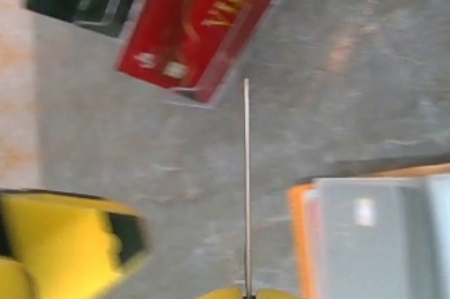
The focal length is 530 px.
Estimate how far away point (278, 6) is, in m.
0.270
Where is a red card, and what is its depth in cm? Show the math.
Pixel: (202, 11)
Opposite edges: (145, 4), (243, 48)
Size in pixels = sqrt((243 - 145)**2 + (48 - 4)**2) = 107 px
Actual size ~ 5.8 cm
Distance = focal length * actual size / size in pixels = 530 * 5.8 / 107 = 28.7 cm
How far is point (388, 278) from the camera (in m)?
0.203
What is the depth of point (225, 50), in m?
0.292
